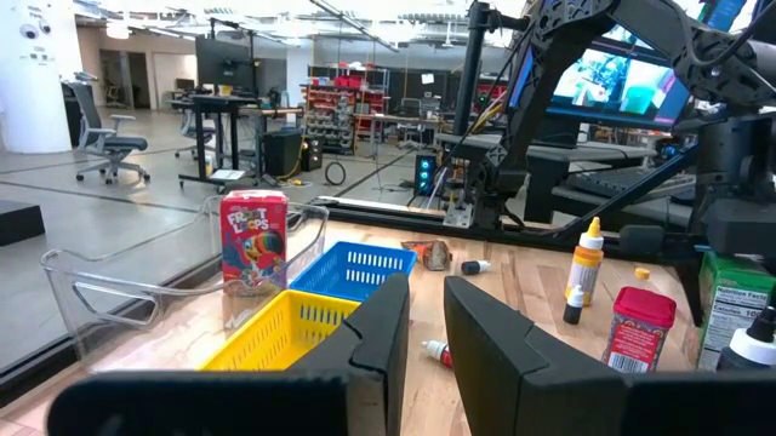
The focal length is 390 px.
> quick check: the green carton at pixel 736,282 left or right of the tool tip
Should be right.
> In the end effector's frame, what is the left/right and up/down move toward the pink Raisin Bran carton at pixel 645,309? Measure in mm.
Move the gripper 234mm right and 152mm down.
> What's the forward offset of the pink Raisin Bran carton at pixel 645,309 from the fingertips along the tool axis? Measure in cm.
23cm or so.
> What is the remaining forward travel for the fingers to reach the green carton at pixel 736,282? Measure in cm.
Around 22cm forward.
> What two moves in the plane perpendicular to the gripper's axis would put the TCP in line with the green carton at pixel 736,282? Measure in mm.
Go 310mm right and 121mm down.
